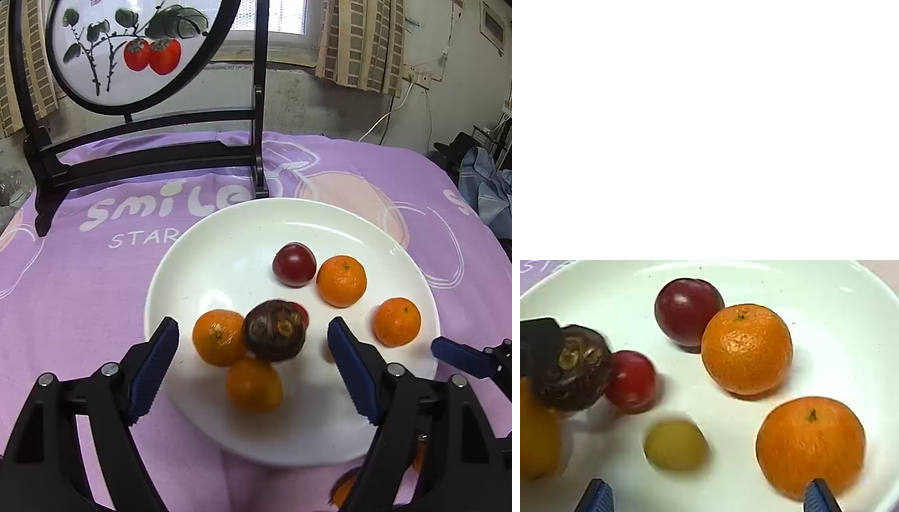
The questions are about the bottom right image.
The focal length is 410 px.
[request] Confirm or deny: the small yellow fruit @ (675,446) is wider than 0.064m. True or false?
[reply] false
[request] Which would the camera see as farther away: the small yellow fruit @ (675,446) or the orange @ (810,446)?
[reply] That would be the small yellow fruit.
